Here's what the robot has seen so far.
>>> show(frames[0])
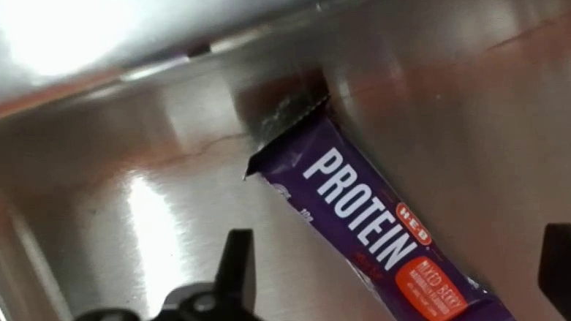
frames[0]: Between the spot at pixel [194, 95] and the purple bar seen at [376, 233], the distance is 9.8 cm.
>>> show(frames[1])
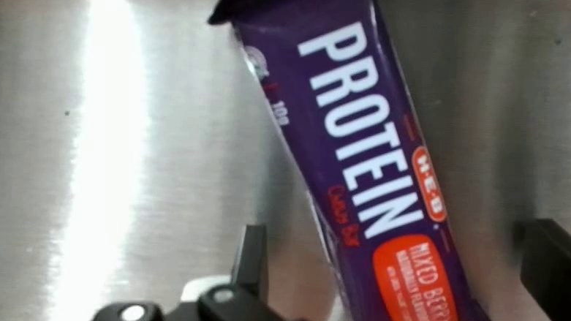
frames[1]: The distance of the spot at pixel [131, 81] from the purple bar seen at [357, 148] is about 7.2 cm.
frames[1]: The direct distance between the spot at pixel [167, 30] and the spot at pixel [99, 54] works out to 2.2 cm.
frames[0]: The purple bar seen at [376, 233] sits 22.2 cm from the camera.
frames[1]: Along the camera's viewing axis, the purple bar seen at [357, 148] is 14.3 cm out.
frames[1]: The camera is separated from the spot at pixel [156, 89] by 16.3 cm.
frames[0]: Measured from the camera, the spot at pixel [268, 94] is 23.0 cm away.
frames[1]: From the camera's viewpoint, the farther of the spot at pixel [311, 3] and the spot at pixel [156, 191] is the spot at pixel [156, 191].
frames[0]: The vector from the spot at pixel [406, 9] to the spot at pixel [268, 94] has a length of 6.6 cm.
